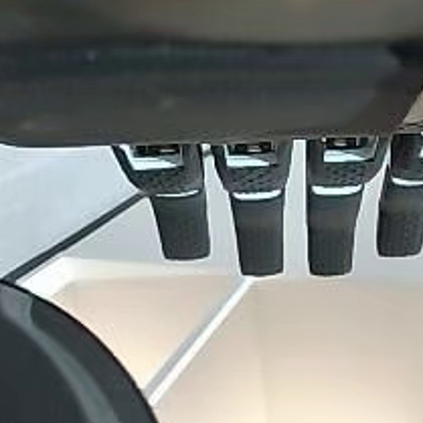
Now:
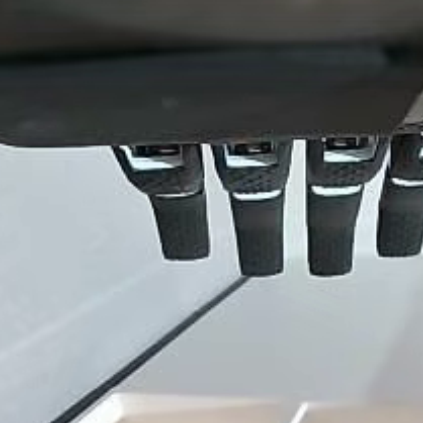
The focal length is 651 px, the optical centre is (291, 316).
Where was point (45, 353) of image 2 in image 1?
out of view
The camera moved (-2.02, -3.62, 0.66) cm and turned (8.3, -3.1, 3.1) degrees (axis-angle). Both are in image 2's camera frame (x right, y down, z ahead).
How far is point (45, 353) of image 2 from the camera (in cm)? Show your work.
Match in image 1: out of view, so can't triangulate
Estimated depth ~ 74.5 cm
